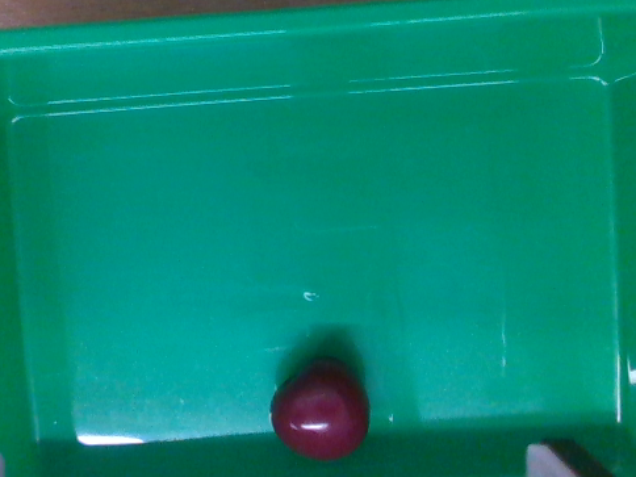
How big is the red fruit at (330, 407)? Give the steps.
Actual span ≈ 5.0 cm
Endpoints: (286, 444), (359, 384)
Span in pixels = √((359 − 286)² + (444 − 384)²) = 94 px
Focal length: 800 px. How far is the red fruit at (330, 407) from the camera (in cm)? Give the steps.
Distance = focal length × actual span / span in pixels = 800 × 5.0 / 94 = 42.6 cm
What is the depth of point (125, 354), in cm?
47.5
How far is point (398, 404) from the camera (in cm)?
46.7
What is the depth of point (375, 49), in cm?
36.3
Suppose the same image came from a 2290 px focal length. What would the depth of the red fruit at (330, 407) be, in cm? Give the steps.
Distance = focal length × actual span / span in pixels = 2290 × 5.0 / 94 = 121.8 cm
